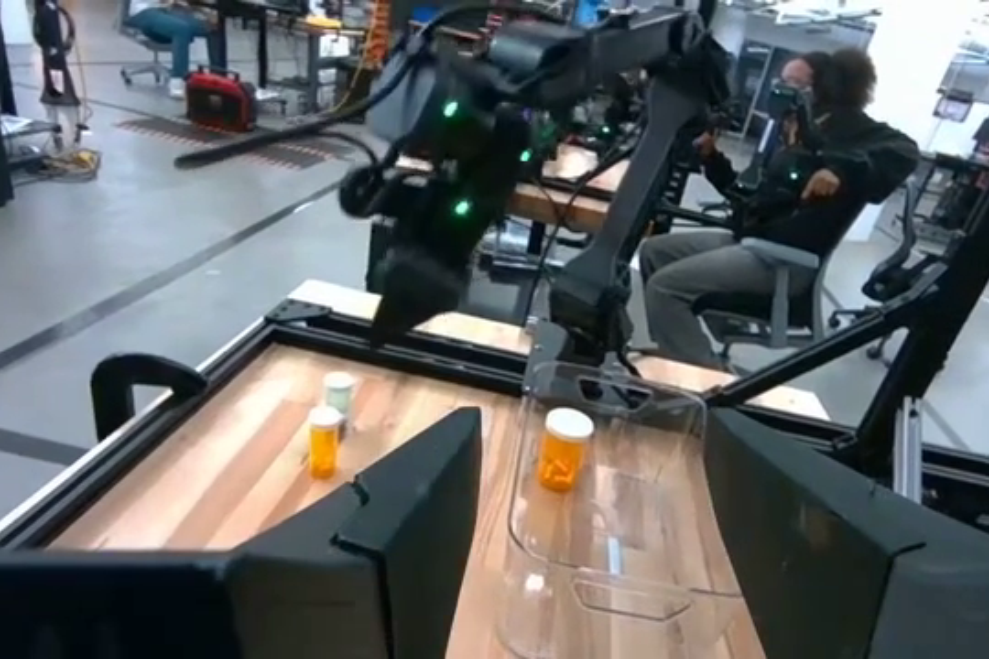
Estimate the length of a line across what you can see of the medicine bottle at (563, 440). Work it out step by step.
True size ≈ 8.2 cm
Edge pixels: (548, 488), (574, 410)
Size in pixels = √((574 - 548)² + (488 - 410)²) = 82 px
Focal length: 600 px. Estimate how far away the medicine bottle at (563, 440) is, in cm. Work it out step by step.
Distance = focal length × true size / size in pixels = 600 × 8.2 / 82 = 60.0 cm
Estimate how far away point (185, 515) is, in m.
0.463
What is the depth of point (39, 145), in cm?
340.9
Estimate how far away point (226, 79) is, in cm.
474.9
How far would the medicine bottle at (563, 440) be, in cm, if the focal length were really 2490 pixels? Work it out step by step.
Distance = focal length × true size / size in pixels = 2490 × 8.2 / 82 = 249.0 cm
